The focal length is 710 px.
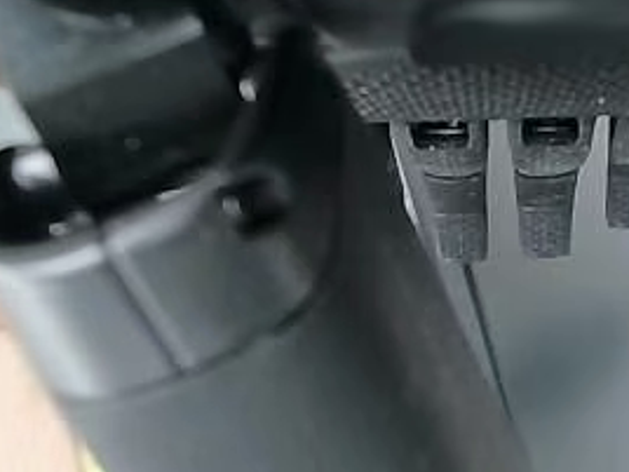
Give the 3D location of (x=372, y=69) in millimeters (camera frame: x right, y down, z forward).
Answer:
(6, -16, 71)

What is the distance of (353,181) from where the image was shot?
0.206ft

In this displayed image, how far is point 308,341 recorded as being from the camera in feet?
0.196

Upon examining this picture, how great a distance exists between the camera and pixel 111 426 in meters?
0.062

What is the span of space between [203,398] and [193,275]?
0.011 meters

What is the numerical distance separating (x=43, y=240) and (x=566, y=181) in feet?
0.347

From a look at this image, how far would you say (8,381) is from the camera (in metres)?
0.239

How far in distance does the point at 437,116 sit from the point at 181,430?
1.89 inches

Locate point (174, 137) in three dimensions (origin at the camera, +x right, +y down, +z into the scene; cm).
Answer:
(-1.1, -0.7, 6.0)

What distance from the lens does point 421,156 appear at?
12.4 centimetres

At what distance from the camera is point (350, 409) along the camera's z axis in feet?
0.205

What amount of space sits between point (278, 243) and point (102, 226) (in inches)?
0.49

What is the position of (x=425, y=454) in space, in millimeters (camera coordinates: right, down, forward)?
(10, 22, 67)

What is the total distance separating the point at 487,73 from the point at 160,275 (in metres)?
0.038

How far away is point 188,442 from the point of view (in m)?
0.061

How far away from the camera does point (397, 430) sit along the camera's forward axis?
0.213ft

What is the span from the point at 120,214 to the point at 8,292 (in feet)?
0.036

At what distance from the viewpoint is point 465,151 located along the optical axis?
0.406 feet
